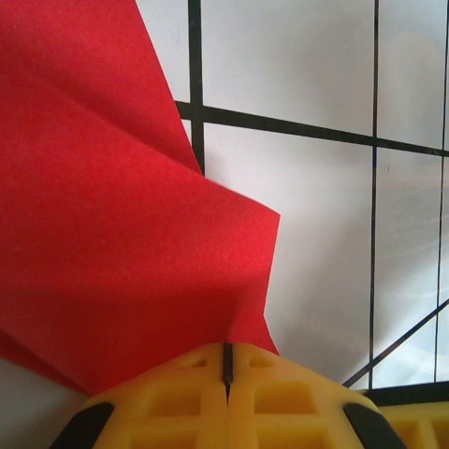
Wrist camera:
the red paper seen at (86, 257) lateral side relative to the gripper: left
